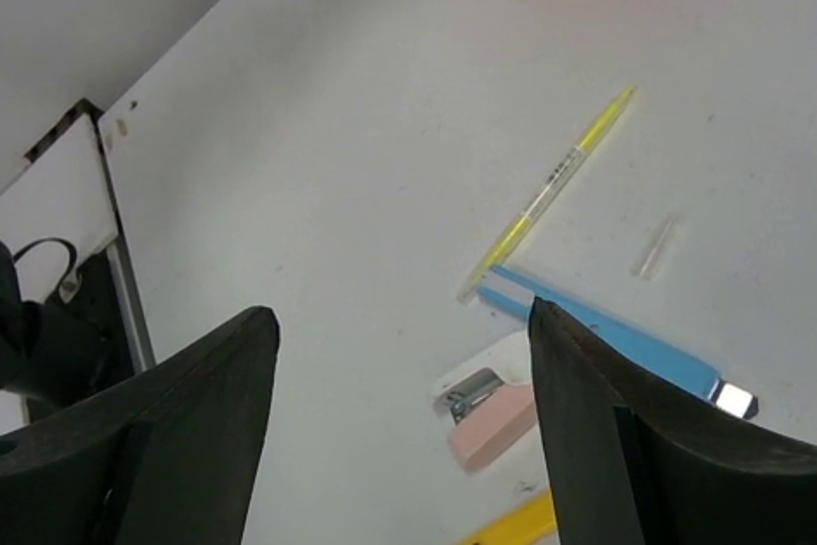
(1) Which side would I find the yellow pen near column 554, row 191 on relative to my fingers, left or right?
Solution: Right.
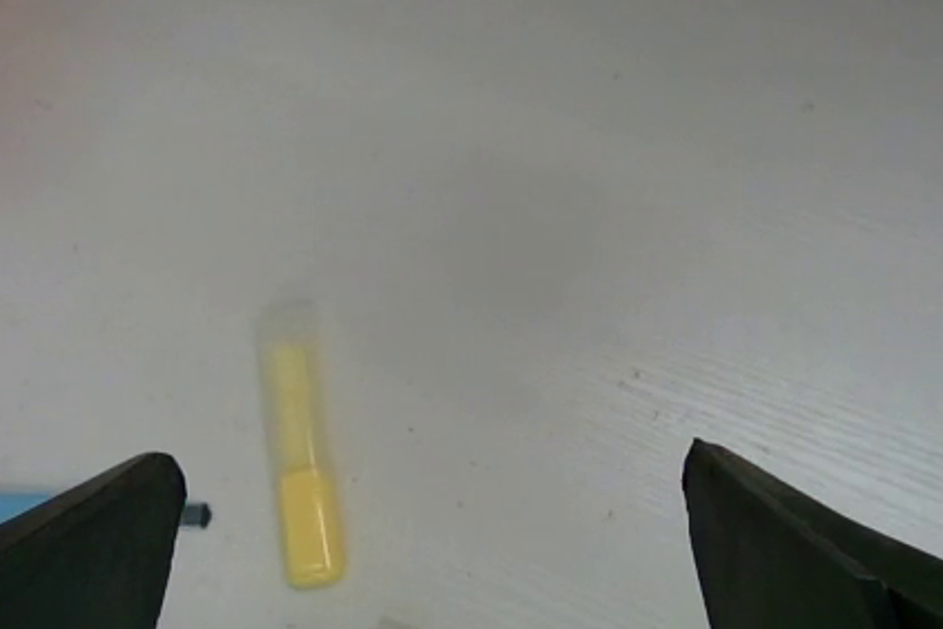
(2) Which side would I find the highlighter near column 297, row 471 on relative to my fingers, left or right?
Solution: Left.
